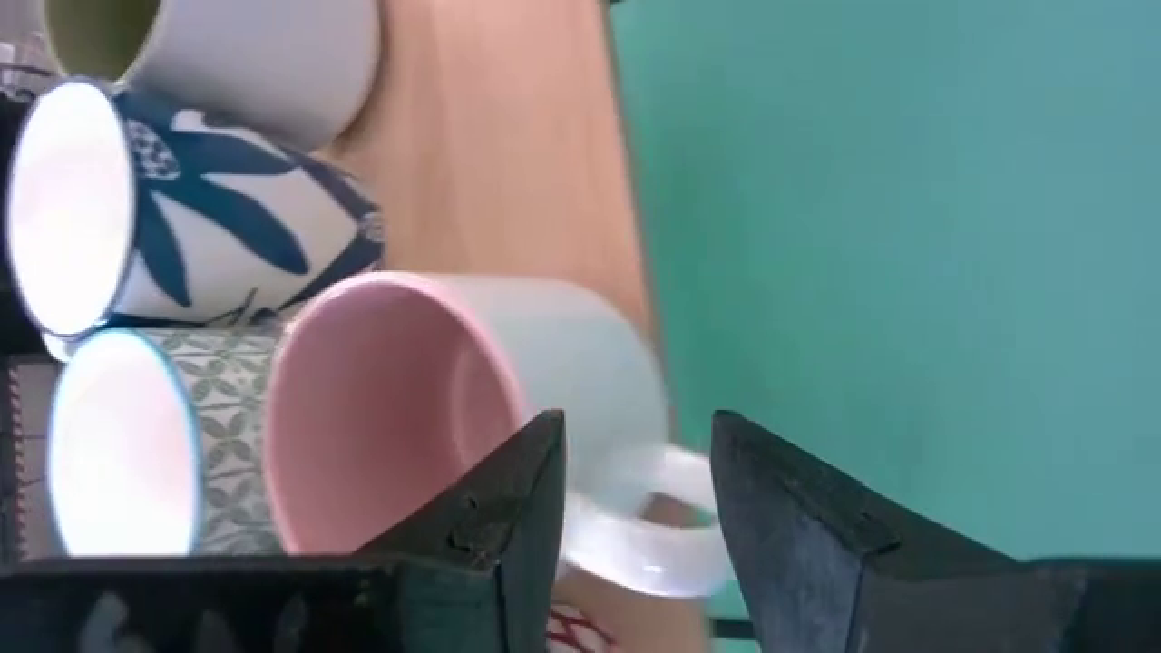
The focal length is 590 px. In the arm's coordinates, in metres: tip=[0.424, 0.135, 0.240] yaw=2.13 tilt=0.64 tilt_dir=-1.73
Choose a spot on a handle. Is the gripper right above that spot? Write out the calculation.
Handle: at (666, 561)
Going straight down, the gripper lands at: (823, 388)
Error right in the picture: about -0.003 m
Error up in the picture: about -0.029 m
Picture right, in the arm's axes = (cos(yaw), sin(yaw)) = (cos(2.13), sin(2.13)) = (-0.531, 0.848)
Picture up, in the arm's axes = (-sin(yaw), cos(yaw)) = (-0.848, -0.531)
Move = error right * picture right + error up * picture up = -0.003 * (-0.531, 0.848) + (-0.029) * (-0.848, -0.531) = (0.026, 0.013) m
Target = tip + move = (0.424, 0.135) + (0.026, 0.013) = (0.450, 0.148) m
Length of the move = sqrt(0.026^2 + 0.013^2) = 0.029 m
Lined up (within 0.02 m)? 0.029 >= 0.02, so no
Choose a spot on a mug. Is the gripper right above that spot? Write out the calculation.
Mug: at (184, 225)
Going straight down, the gripper lands at: (823, 388)
Error right in the picture: about -0.145 m
Error up in the picture: about 0.055 m
Picture right, in the arm's axes = (cos(yaw), sin(yaw)) = (cos(2.13), sin(2.13)) = (-0.531, 0.848)
Picture up, in the arm's axes = (-sin(yaw), cos(yaw)) = (-0.848, -0.531)
Move = error right * picture right + error up * picture up = -0.145 * (-0.531, 0.848) + 0.055 * (-0.848, -0.531) = (0.030, -0.152) m
Target = tip + move = (0.424, 0.135) + (0.030, -0.152) = (0.454, -0.017) m
Length of the move = sqrt(0.030^2 + (-0.152)^2) = 0.155 m
Lined up (within 0.02 m)? 0.155 >= 0.02, so no
